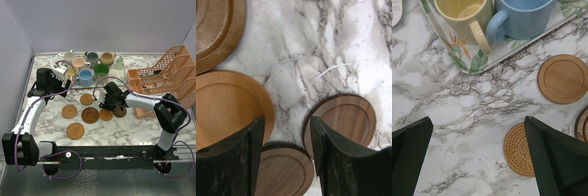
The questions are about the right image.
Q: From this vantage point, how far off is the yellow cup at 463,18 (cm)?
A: ~22 cm
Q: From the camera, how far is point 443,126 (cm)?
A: ~32 cm
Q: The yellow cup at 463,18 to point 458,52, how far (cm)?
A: ~10 cm
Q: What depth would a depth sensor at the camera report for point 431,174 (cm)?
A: ~31 cm
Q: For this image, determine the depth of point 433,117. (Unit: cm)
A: ~32 cm
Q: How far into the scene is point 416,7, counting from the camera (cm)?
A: ~34 cm
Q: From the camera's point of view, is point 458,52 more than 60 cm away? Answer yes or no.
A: no
